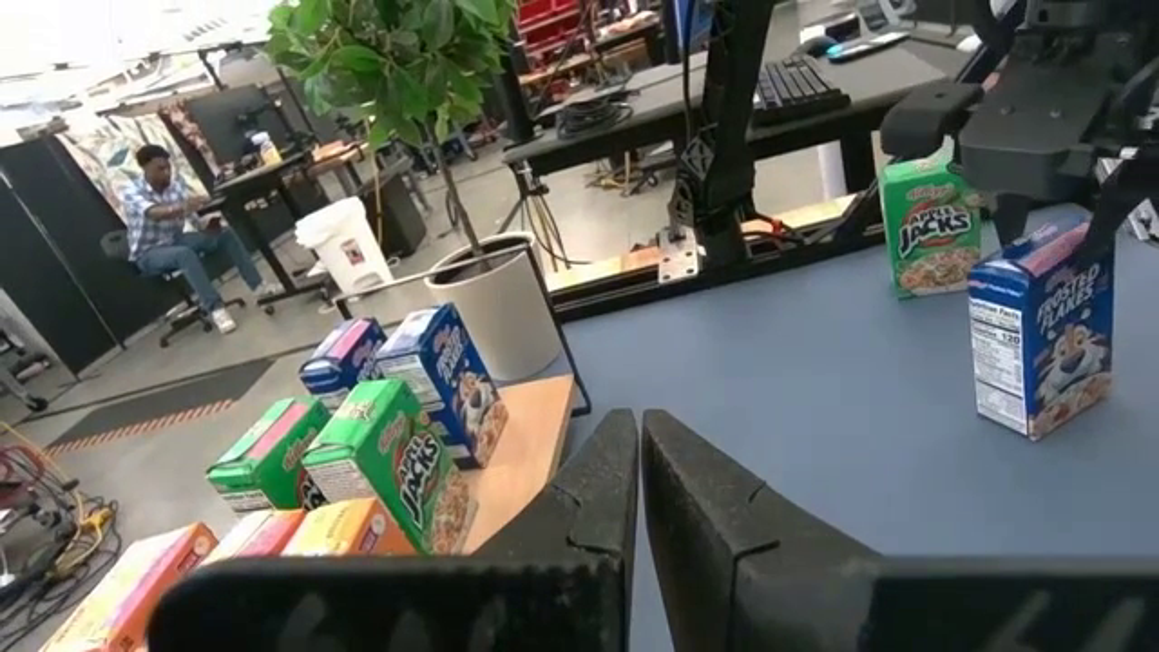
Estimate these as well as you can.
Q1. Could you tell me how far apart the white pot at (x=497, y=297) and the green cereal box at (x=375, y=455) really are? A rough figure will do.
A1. 0.28 m

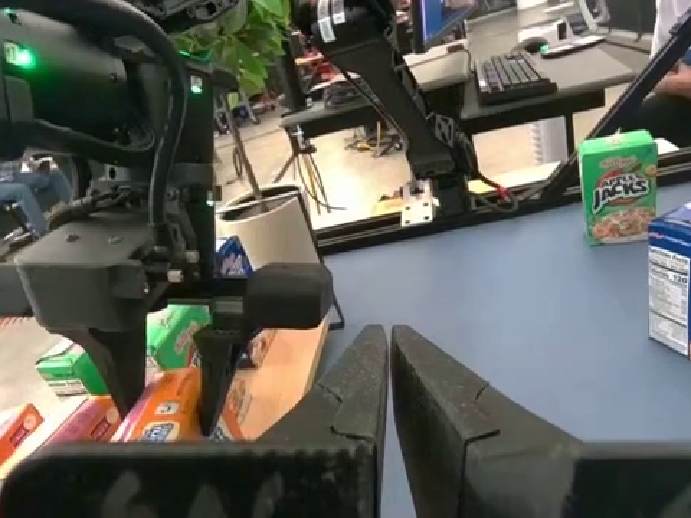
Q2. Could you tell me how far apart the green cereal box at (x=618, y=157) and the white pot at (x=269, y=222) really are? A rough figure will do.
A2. 0.41 m

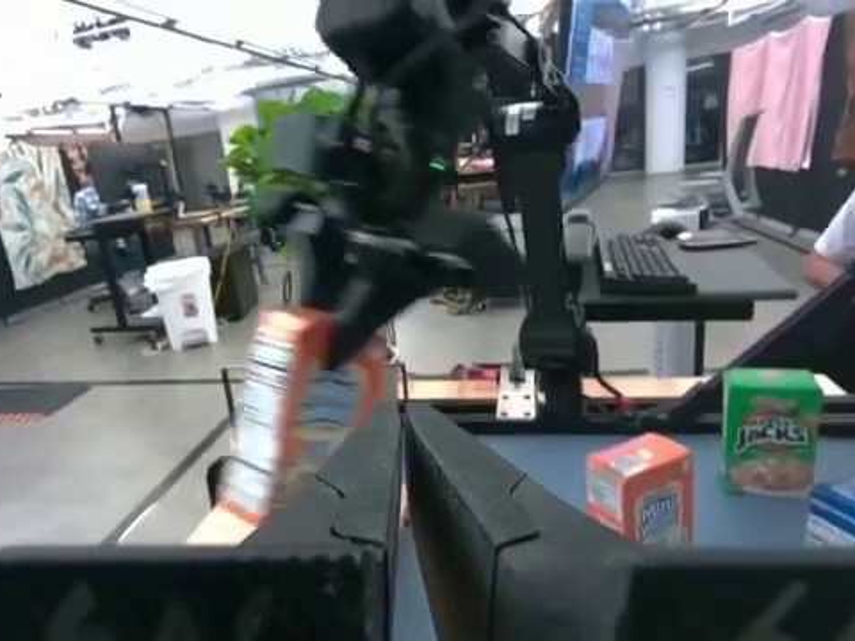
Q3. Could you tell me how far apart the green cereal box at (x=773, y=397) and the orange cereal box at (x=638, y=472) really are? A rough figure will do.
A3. 0.21 m

